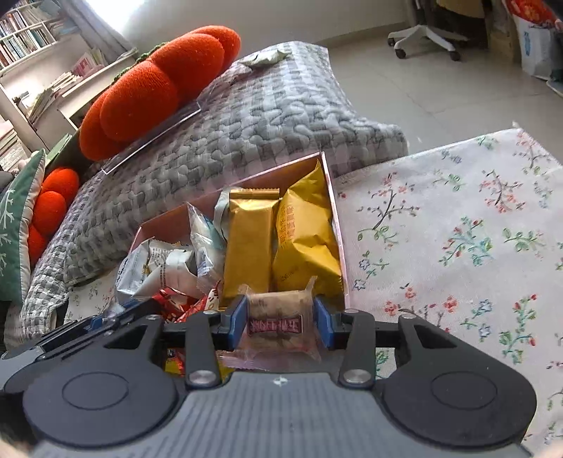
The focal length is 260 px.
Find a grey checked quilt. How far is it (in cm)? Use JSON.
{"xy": [246, 116], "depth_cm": 29.2}
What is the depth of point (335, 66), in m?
1.331
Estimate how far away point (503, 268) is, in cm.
14.4
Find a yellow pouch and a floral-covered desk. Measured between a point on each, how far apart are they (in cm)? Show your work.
Yellow pouch: at (306, 240), depth ≈ 17.4 cm
Floral-covered desk: at (457, 229), depth ≈ 18.0 cm
Offset in the image plane ≈ 13.0 cm
Depth offset = 18.0 - 17.4 = 0.6 cm
Straight-line distance = √(offset in the image plane² + depth offset²) = √(13.0² + 0.6²) = 13.0 cm
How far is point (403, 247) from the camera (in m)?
0.195
